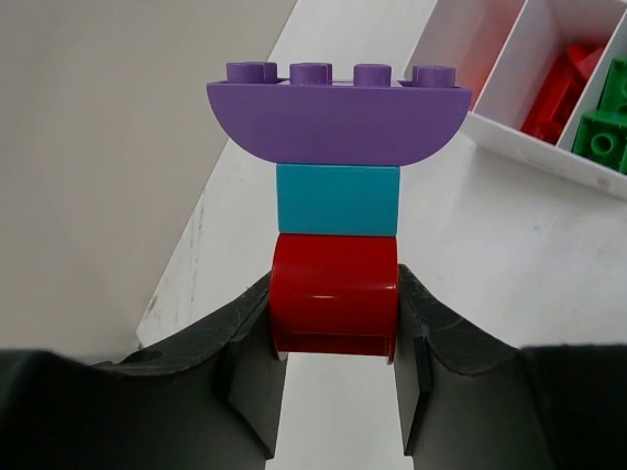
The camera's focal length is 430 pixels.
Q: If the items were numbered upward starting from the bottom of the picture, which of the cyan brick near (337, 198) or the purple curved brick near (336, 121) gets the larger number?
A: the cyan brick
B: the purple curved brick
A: B
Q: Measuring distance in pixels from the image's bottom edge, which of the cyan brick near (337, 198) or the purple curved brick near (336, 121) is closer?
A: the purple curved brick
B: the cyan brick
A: B
